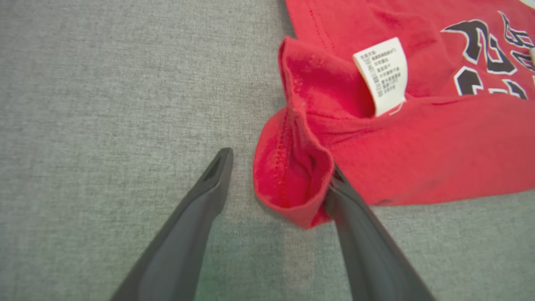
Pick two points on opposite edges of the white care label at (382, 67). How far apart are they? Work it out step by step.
Actual size: about 3.3 cm
Endpoints: (374, 45), (398, 106)
Size in pixels = sqrt((398 - 374)^2 + (106 - 45)^2) = 66 px
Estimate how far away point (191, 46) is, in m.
0.113
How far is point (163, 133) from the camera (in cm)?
9.6
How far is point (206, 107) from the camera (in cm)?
10.3
